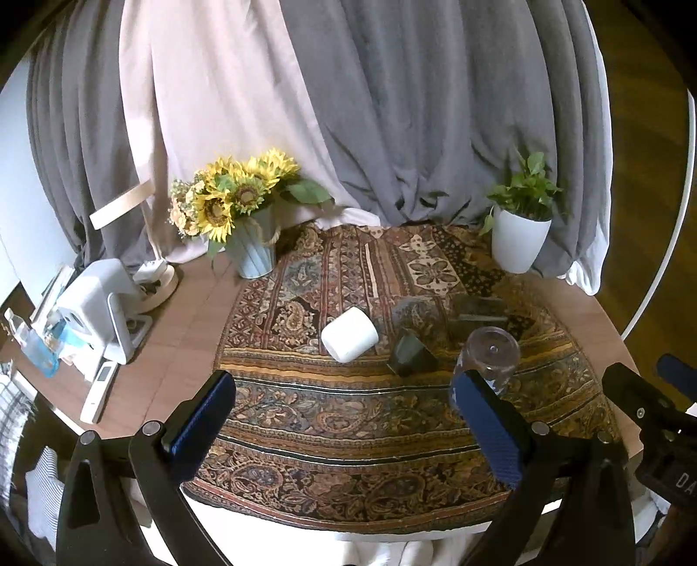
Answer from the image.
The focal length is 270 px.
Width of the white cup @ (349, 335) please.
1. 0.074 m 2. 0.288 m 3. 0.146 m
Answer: 1
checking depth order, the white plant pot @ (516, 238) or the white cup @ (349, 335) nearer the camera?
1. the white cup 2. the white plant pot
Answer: 1
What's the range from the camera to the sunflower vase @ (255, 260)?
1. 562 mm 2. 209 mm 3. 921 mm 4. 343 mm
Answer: 1
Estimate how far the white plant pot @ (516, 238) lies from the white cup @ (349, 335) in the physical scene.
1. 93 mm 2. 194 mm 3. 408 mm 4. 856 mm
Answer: 3
